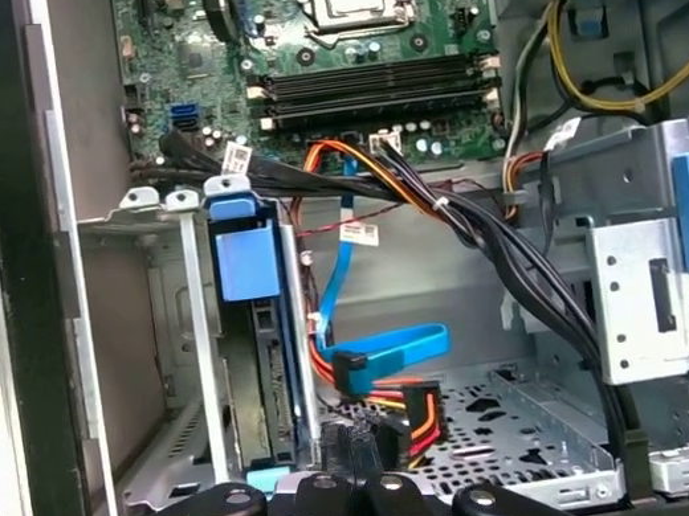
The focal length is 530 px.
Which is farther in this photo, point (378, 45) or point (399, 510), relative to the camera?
point (378, 45)

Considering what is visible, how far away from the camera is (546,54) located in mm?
352

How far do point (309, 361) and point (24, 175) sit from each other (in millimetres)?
127

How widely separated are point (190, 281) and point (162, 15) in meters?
0.218

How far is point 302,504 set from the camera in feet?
0.352

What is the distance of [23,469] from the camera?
0.180 metres

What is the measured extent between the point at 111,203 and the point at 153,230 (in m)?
0.052

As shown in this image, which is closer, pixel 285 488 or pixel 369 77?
pixel 285 488

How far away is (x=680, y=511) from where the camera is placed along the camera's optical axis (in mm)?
197

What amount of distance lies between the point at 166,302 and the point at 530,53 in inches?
11.37

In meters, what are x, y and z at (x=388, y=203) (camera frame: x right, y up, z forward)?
(0.026, 0.032, 0.309)

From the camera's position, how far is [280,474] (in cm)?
20.0

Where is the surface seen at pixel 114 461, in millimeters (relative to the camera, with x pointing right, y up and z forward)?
(-103, -91, 231)

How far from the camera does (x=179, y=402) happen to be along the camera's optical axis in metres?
0.349

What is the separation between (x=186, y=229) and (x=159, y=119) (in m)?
0.162

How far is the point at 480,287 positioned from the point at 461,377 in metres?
0.063

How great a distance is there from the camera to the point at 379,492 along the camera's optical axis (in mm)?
117

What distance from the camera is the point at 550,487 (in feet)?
0.654

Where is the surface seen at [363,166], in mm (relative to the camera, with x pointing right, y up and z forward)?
(11, 52, 298)

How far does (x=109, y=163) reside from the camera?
0.289 m

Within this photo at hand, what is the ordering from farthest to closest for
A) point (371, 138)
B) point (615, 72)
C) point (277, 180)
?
point (615, 72) → point (371, 138) → point (277, 180)

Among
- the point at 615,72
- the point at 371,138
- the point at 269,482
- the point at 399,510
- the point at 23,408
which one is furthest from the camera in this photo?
the point at 615,72

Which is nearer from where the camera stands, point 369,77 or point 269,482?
point 269,482
